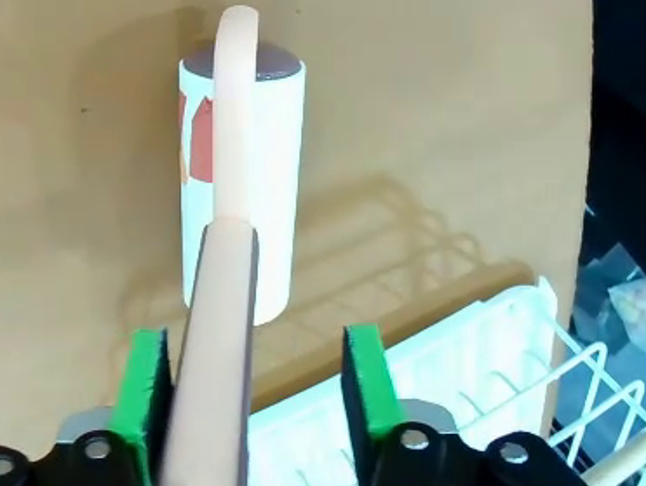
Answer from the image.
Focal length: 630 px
### the depth at the handle @ <211, 427>, in millimetres?
116 millimetres

### Which is further into the scene, the surface at <472, 321> or the surface at <13, 21>?
The surface at <472, 321>

### Where along the depth axis is the surface at <96, 434>, counting from the camera, in millimetres?
103 millimetres

### Would you say the surface at <350, 93> or the surface at <465, 366> is farther from the camera?
The surface at <465, 366>

### The surface at <387, 417> closer than the surface at <30, 84>?
Yes

### How far apart are the handle @ <211, 427> and the surface at <387, 417> in real space, point to point, in millimetres?
33 millimetres

### distance from the surface at <13, 21> to the surface at <465, 366>, in millimetres?
323 millimetres

